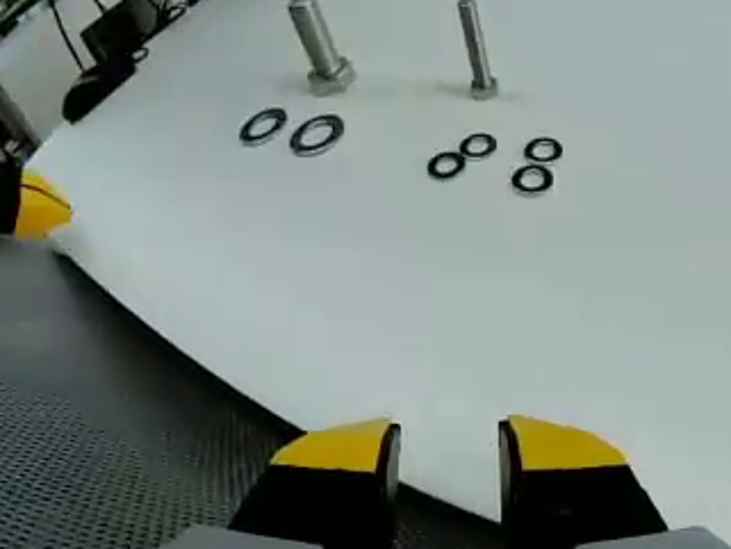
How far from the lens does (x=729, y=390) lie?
12.7 centimetres

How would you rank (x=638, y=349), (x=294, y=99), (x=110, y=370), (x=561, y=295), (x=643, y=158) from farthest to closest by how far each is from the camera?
(x=294, y=99), (x=110, y=370), (x=643, y=158), (x=561, y=295), (x=638, y=349)

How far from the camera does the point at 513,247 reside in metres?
0.193

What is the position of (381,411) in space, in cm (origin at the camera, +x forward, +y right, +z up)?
(17.3, 0.5, -5.1)

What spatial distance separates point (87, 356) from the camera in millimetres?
243

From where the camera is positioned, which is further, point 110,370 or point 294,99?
point 294,99

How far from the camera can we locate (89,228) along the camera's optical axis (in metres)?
0.320

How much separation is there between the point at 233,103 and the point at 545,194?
0.841 ft

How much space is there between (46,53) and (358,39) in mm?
1930

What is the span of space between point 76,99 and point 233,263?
1.363 ft

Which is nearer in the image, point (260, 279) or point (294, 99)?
point (260, 279)

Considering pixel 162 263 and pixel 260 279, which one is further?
pixel 162 263

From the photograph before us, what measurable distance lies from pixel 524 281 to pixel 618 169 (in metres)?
0.074

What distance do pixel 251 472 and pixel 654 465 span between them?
0.146 metres

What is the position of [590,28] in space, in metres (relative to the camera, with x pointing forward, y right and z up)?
(0.265, 0.150, 0.164)

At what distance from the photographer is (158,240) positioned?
0.280 metres

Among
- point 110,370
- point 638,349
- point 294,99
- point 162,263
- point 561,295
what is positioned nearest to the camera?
point 638,349

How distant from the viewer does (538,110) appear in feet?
0.772

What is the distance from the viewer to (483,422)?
6.21 inches

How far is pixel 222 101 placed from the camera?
0.358 metres

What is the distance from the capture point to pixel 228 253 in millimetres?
250

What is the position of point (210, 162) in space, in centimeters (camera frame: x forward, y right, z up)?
(30.8, -10.7, 7.2)

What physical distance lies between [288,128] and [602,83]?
19.8 cm
